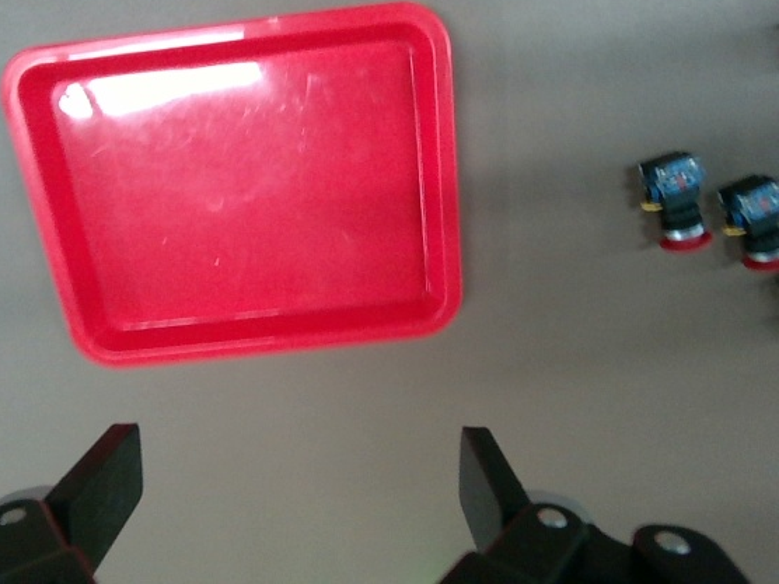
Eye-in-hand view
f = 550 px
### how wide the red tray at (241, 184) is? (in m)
0.330m

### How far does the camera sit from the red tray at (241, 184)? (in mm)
447mm

